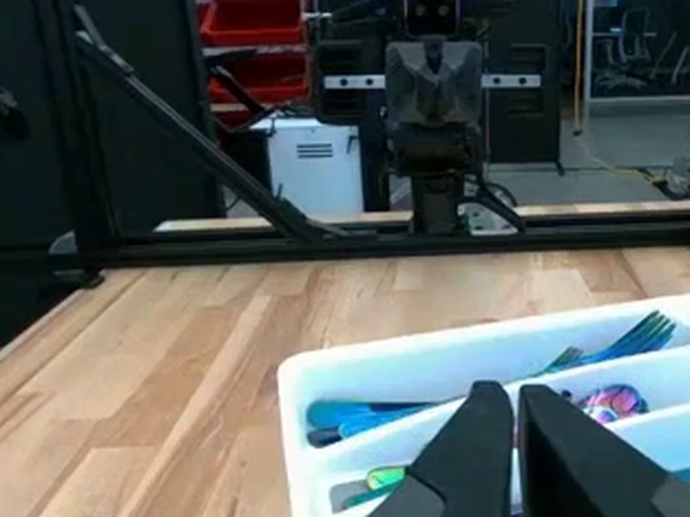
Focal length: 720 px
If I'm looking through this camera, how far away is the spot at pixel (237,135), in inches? approx. 85.6 in
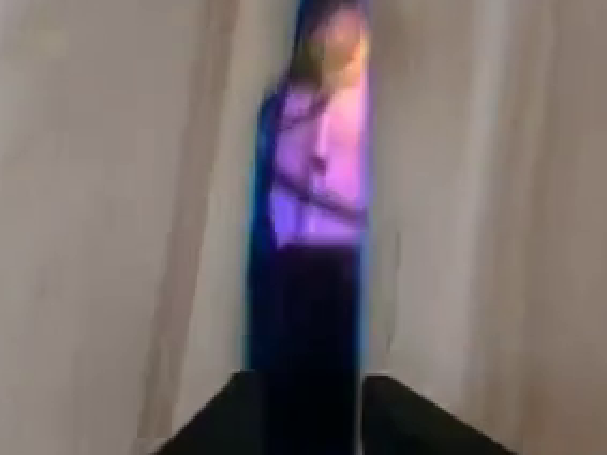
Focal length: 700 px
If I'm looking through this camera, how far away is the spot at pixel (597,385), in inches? approx. 4.9 in
